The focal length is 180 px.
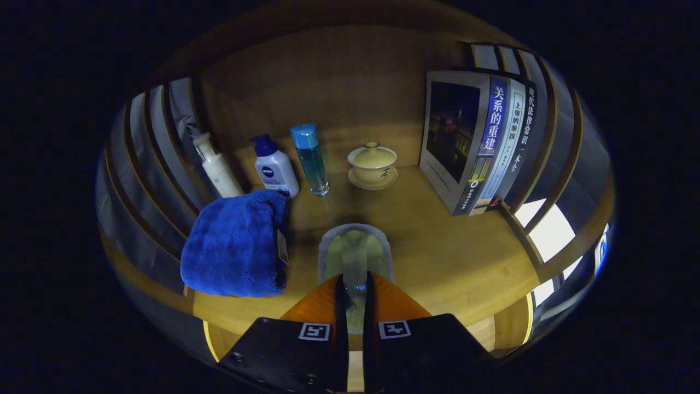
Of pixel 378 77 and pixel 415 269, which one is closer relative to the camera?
pixel 415 269

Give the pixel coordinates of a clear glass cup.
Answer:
(354, 253)

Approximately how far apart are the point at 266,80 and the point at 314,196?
0.286m

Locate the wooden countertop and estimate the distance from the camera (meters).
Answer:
(437, 246), 0.233 meters

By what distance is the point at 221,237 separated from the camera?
0.200m

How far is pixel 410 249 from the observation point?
0.774ft

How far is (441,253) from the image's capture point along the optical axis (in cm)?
22.3

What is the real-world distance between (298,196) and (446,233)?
28.4cm

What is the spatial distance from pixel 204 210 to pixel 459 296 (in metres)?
0.418

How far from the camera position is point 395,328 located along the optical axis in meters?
0.060

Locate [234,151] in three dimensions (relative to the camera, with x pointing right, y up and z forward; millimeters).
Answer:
(-273, 140, 329)

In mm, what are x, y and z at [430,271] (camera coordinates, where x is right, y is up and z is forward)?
(101, -101, 206)

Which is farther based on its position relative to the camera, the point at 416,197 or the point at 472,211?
the point at 416,197

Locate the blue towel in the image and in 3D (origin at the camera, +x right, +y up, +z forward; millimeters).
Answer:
[236,246], at (-149, -61, 186)

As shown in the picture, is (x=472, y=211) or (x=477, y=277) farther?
(x=472, y=211)

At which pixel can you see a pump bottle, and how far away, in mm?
(216, 167), 258 mm

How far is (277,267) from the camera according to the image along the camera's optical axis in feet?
0.622

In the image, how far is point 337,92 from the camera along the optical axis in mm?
261

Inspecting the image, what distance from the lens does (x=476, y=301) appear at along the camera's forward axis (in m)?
0.156

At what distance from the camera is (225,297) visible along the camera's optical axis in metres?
0.181

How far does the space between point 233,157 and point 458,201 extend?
47.2cm
